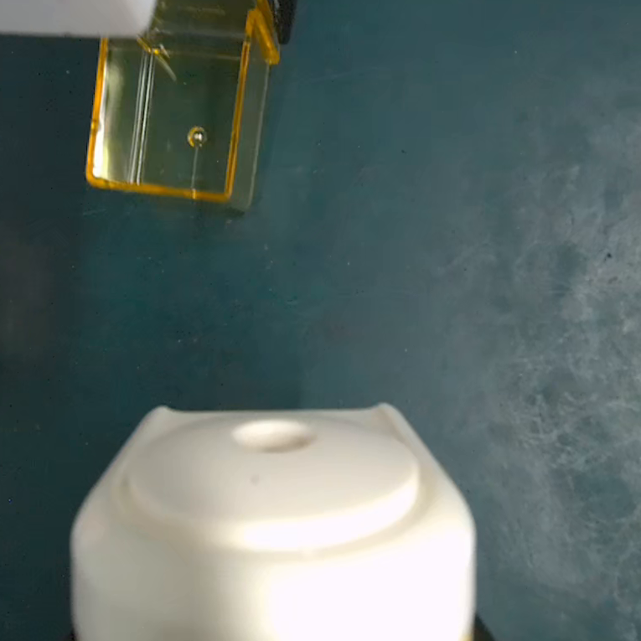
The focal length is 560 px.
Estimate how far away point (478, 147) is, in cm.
17.9
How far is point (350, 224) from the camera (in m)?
0.18
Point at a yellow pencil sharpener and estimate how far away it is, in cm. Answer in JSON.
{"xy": [183, 153], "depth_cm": 18.7}
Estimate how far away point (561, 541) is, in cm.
16.1
